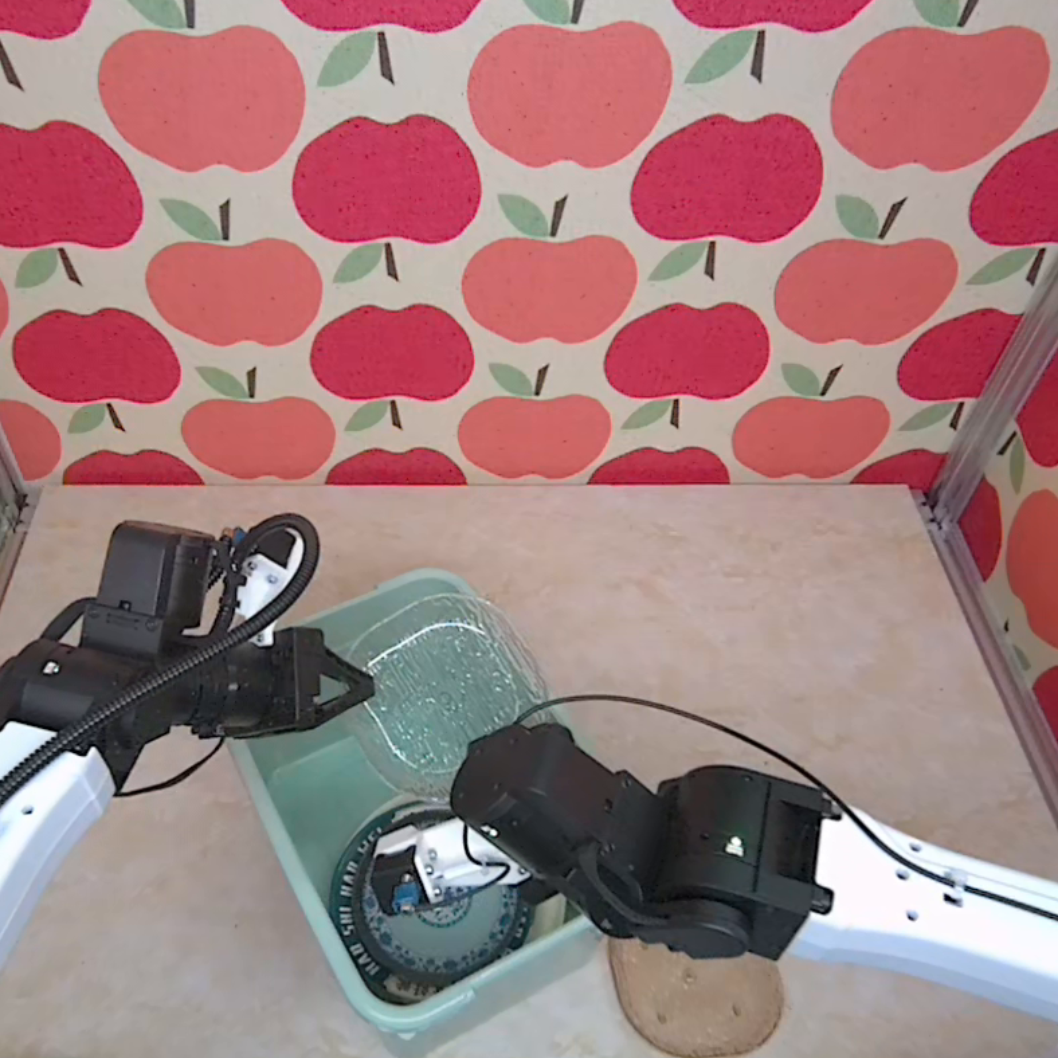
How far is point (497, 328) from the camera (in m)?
1.103
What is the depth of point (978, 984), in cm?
44.1
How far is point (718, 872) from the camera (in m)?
0.449
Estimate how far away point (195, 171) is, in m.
0.964
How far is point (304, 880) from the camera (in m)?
0.717
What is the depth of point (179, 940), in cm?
88.5
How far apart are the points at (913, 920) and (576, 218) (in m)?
0.774
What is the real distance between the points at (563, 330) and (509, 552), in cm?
26.6
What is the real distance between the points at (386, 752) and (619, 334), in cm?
61.4
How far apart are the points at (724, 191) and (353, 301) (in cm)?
39.8
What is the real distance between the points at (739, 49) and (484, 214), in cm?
27.3
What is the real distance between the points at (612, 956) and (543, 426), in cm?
61.8
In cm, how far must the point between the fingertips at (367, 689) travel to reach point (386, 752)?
5.2
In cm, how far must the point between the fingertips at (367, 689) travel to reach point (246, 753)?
12.1
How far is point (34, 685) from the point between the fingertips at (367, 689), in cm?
27.4
